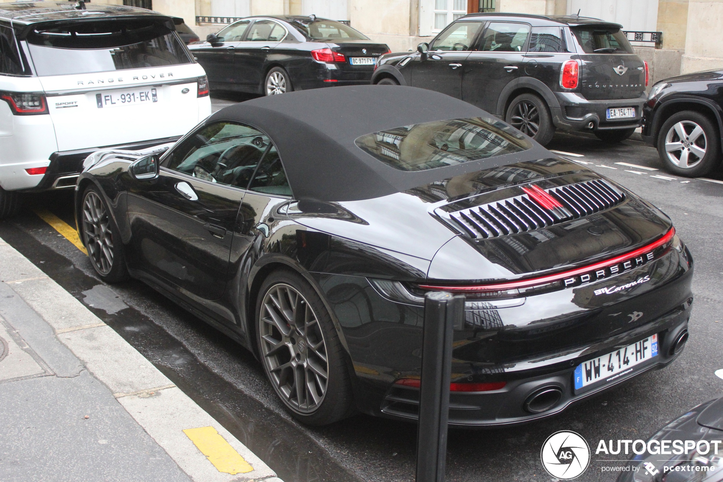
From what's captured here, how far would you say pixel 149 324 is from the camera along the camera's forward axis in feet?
15.5

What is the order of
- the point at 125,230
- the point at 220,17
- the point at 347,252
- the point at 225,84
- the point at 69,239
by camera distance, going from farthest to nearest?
1. the point at 220,17
2. the point at 225,84
3. the point at 69,239
4. the point at 125,230
5. the point at 347,252

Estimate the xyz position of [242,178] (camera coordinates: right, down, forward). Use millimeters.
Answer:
(-613, -320, 3949)

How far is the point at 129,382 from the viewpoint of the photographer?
3777 millimetres

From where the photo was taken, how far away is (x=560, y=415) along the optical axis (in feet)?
11.7

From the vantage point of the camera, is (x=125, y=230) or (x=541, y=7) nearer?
(x=125, y=230)

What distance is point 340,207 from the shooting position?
11.0ft

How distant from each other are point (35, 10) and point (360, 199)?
15.8ft

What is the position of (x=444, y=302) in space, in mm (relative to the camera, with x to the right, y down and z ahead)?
(229, 171, 2127)

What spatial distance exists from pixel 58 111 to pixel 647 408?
491cm

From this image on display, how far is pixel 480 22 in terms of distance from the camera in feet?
35.1

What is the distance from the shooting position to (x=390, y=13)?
63.6 ft

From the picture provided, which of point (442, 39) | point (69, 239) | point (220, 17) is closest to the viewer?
point (69, 239)

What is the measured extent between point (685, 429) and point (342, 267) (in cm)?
140

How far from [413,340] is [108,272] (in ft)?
9.93

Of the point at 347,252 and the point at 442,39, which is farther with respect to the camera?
the point at 442,39

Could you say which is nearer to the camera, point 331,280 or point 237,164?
point 331,280

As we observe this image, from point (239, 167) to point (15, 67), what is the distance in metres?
3.17

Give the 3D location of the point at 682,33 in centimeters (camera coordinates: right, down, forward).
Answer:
(584, -377, 1397)

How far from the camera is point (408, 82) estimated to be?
454 inches

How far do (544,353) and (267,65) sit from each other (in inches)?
460

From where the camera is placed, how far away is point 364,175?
3.44 m

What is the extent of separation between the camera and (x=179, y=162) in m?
4.50
